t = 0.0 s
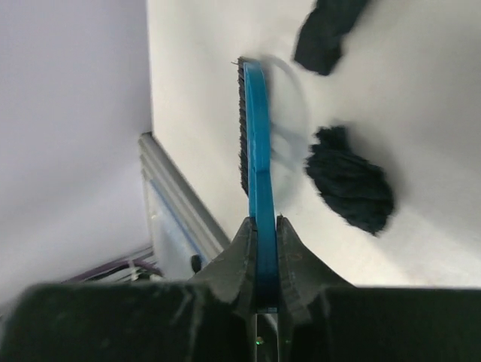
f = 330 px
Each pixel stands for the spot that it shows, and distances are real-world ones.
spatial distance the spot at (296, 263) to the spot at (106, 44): 35.0 centimetres
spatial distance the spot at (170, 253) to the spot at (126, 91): 25.9 centimetres
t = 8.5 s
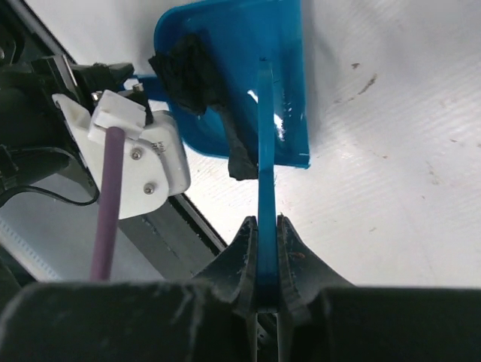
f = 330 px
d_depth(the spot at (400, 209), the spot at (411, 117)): 3.8 centimetres
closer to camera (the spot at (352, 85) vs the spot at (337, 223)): the spot at (352, 85)
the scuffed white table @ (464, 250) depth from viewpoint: 24.4 centimetres
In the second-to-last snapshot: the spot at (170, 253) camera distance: 53.3 centimetres
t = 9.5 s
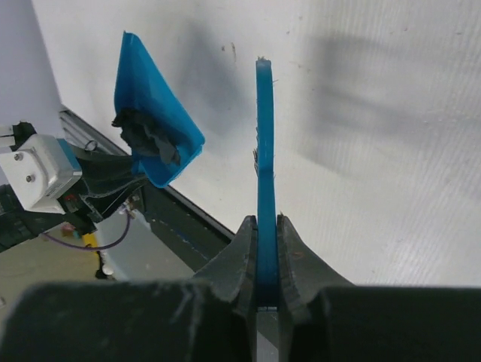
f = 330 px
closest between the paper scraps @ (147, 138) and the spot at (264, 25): the spot at (264, 25)
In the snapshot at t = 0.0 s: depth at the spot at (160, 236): 55.2 centimetres
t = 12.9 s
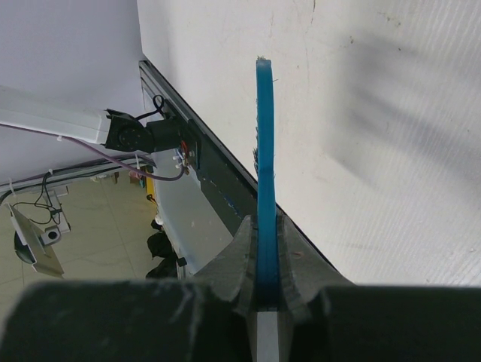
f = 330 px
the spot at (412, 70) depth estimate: 20.6 centimetres
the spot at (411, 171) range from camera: 22.5 centimetres
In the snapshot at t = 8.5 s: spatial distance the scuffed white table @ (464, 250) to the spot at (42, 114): 31.4 centimetres
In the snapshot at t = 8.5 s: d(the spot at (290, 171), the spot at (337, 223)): 6.5 centimetres
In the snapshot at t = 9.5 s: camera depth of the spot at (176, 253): 62.0 centimetres
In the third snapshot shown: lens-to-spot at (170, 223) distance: 59.5 centimetres
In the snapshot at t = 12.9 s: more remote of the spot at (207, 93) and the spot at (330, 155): the spot at (207, 93)
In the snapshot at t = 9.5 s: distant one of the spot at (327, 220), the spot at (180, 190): the spot at (180, 190)
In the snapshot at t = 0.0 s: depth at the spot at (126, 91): 40.3 centimetres
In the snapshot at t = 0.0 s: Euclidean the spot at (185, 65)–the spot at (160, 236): 33.9 centimetres
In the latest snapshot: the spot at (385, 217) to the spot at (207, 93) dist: 35.8 centimetres
